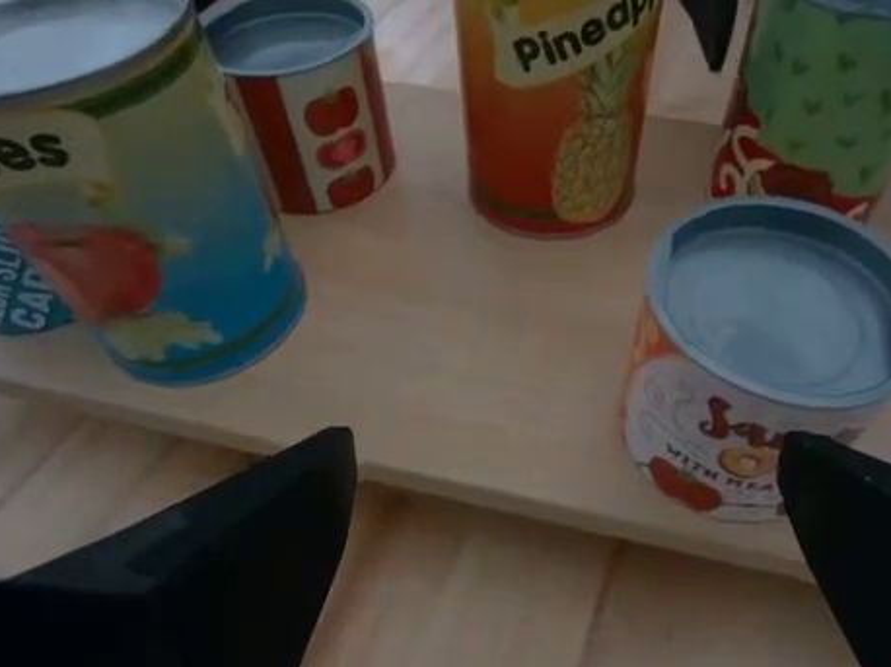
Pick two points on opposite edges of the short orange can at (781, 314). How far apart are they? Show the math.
Real span ≈ 8.4 cm
Edges: (634, 460), (866, 231)
Span in the image = √((866 − 634)² + (460 − 231)²) = 326 px
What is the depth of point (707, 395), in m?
0.137
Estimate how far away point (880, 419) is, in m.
0.193
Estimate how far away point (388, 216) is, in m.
0.251
